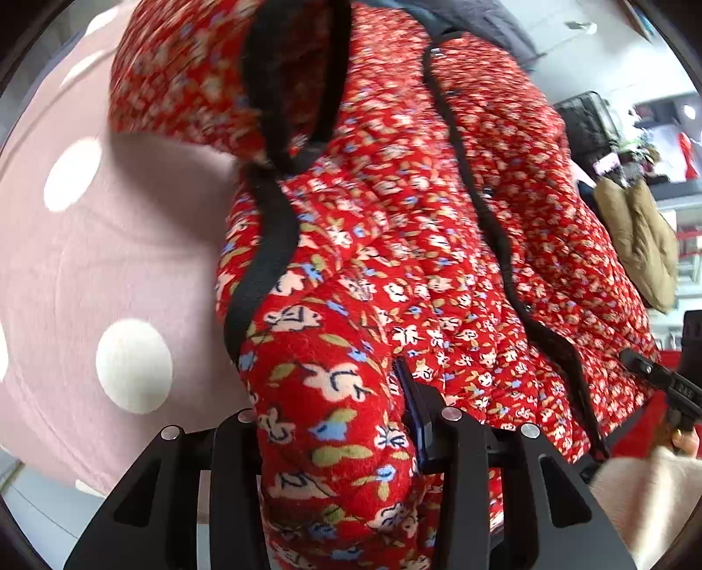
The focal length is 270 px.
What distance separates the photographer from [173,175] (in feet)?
0.544

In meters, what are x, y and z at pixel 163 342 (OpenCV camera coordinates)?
(-0.131, 0.033, 0.160)

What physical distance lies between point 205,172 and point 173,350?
0.138 m

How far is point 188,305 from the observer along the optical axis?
0.558 feet

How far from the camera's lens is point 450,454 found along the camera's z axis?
6.4cm

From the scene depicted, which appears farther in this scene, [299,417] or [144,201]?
[144,201]

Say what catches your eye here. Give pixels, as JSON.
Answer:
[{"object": "red floral jacket", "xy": [395, 263]}]

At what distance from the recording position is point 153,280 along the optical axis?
0.520ft

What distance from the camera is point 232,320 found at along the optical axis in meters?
0.083

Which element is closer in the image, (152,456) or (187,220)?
(152,456)

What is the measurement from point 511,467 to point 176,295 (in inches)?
8.24

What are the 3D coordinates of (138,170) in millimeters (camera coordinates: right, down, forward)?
(-168, -100, 151)

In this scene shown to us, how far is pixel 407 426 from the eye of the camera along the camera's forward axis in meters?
0.076

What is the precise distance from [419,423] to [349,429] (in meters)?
0.027

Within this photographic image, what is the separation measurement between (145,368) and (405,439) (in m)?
0.182

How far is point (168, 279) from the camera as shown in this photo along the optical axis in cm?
16.4

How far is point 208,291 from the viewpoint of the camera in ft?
0.581
